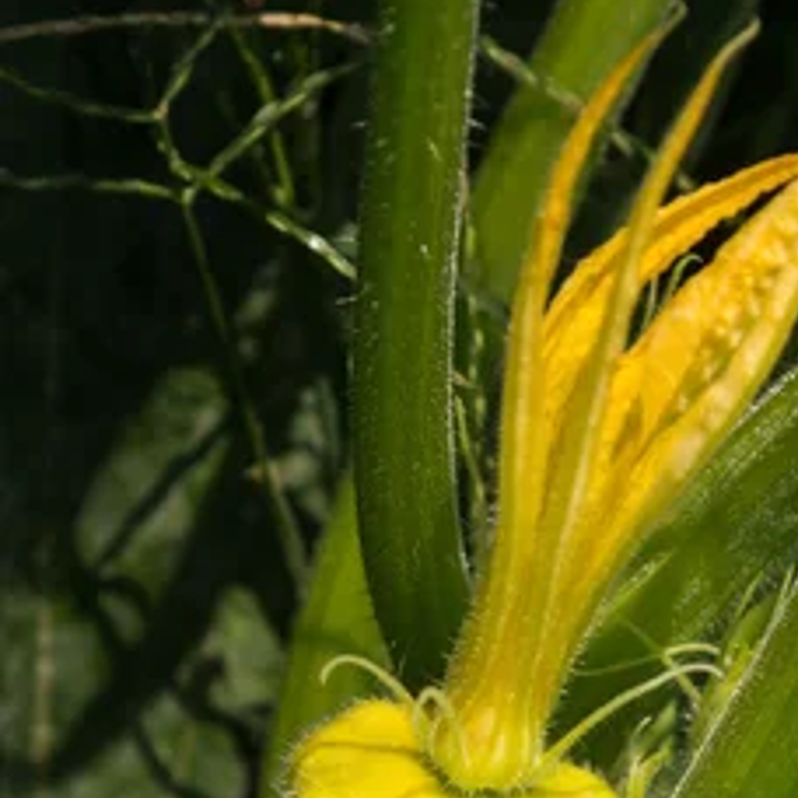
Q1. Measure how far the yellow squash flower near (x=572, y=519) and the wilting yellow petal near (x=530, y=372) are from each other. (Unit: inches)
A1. Close to 0.7 inches.

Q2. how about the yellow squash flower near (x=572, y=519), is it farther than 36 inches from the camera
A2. No

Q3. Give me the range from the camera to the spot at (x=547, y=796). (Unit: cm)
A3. Looks like 51.0 centimetres.

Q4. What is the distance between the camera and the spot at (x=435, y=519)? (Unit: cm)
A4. I'd say 53.7 centimetres.

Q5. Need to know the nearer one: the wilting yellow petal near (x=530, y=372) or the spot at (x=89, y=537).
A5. The wilting yellow petal near (x=530, y=372) is closer to the camera.

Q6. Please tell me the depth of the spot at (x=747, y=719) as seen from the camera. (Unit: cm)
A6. 51.8 centimetres from the camera.

